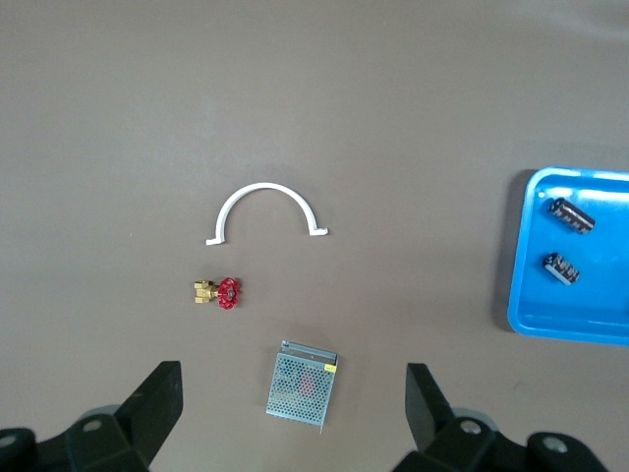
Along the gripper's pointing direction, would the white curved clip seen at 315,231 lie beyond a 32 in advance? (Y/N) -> N
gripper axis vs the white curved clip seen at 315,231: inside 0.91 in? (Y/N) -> N
